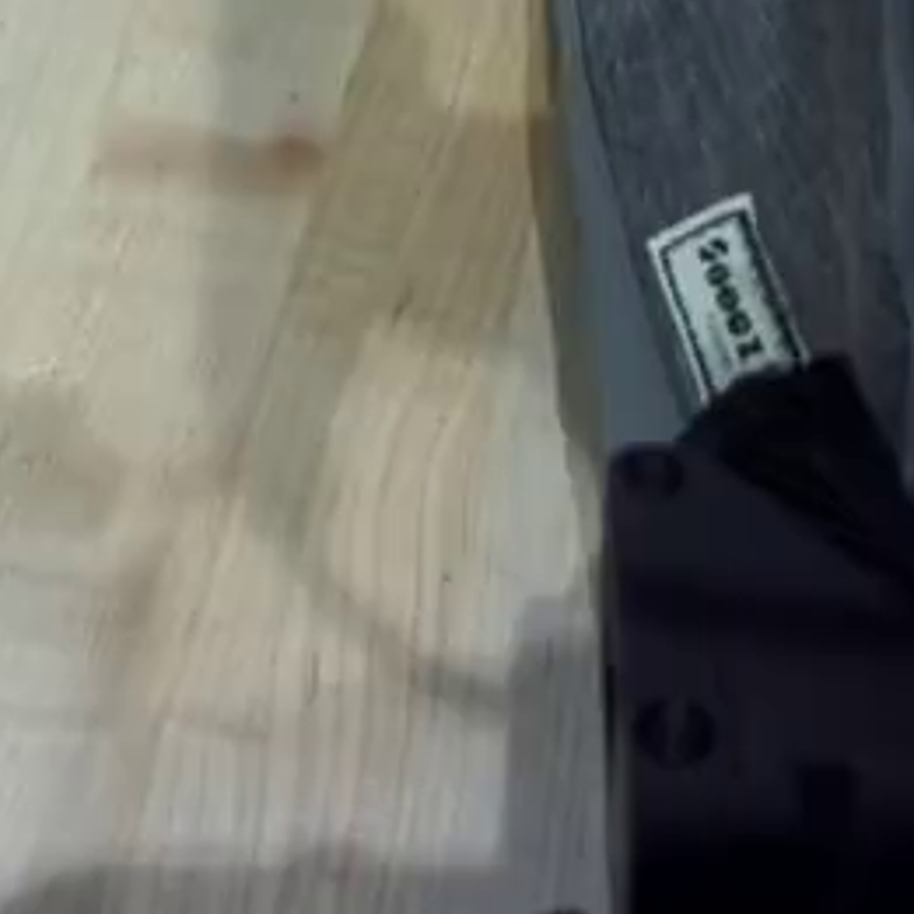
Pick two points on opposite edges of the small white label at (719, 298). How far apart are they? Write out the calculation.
Actual span ≈ 1.8 cm
Opposite edges: (673, 314), (773, 280)
Apparent span = √((773 - 673)² + (314 - 280)²) = 106 px
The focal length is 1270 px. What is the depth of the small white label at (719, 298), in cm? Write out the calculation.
Distance = focal length × actual span / apparent span = 1270 × 1.8 / 106 = 21.6 cm
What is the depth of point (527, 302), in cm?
26.4
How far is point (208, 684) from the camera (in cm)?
21.8
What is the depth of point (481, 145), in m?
0.281
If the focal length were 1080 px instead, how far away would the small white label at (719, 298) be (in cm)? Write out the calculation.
Distance = focal length × actual span / apparent span = 1080 × 1.8 / 106 = 18.3 cm
